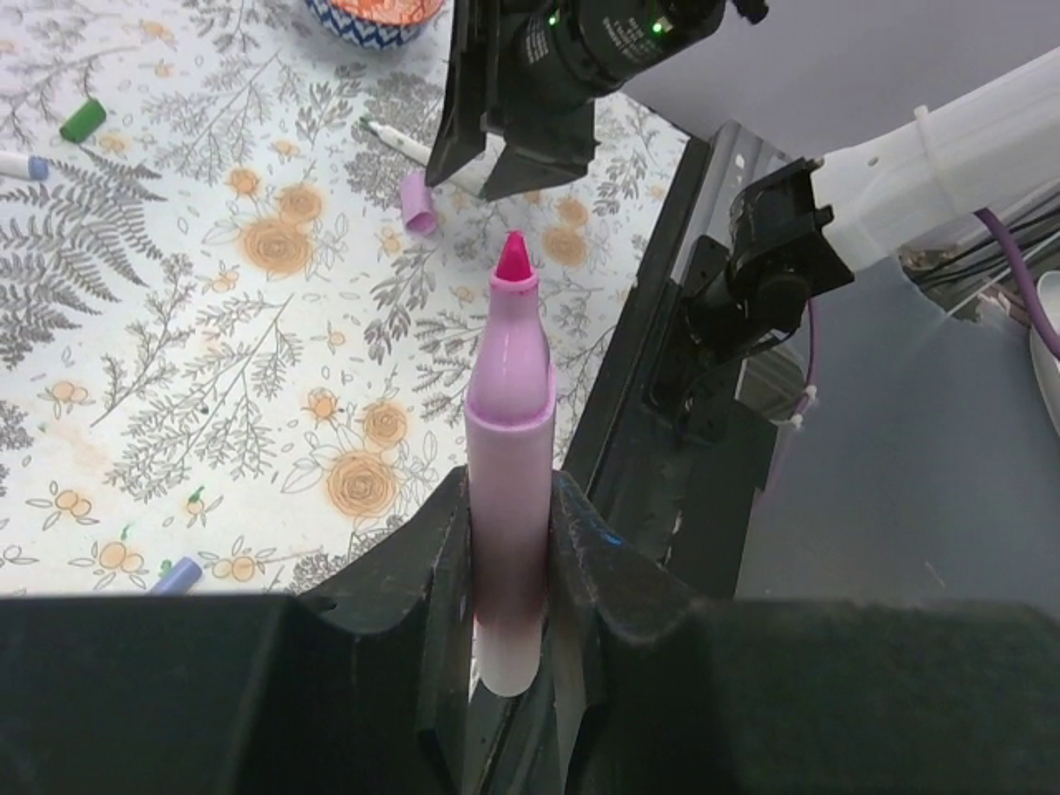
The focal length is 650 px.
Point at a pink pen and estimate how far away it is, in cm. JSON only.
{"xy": [509, 406], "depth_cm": 9.7}
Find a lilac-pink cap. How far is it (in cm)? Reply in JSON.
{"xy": [418, 206], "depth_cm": 46.3}
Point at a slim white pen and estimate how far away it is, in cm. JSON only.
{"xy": [395, 139], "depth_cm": 49.6}
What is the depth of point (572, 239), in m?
0.531
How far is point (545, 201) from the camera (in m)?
0.539
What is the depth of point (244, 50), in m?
0.489
